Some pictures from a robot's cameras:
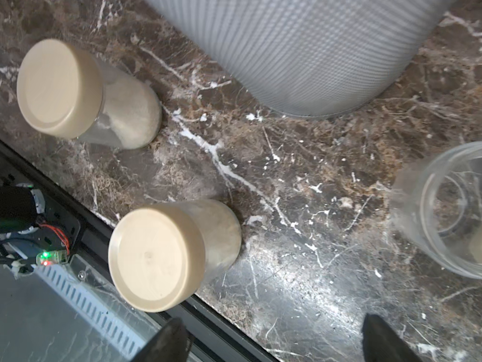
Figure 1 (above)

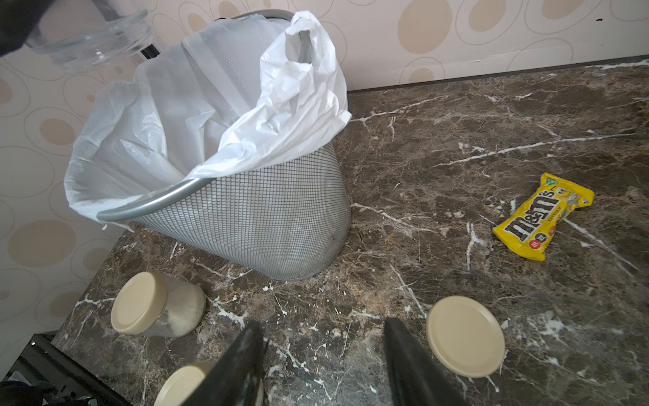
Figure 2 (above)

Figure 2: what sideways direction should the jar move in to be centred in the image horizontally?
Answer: right
